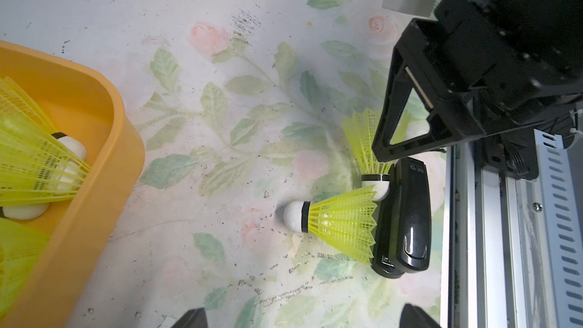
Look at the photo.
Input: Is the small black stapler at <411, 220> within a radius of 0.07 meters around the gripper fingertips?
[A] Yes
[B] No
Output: [B]
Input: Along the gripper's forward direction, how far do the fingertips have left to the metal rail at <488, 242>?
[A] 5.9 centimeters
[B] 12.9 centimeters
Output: [B]
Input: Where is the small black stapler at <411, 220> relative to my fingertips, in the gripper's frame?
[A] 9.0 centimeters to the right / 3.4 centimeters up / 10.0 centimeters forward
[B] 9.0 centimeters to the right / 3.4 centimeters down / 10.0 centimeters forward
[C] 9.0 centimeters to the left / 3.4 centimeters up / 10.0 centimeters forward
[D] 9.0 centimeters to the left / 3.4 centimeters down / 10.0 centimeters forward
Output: [B]
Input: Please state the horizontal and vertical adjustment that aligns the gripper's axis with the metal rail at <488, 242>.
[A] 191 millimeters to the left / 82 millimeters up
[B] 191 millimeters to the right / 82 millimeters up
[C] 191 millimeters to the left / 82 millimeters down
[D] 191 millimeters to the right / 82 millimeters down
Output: [D]
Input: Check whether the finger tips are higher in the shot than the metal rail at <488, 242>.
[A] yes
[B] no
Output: [B]
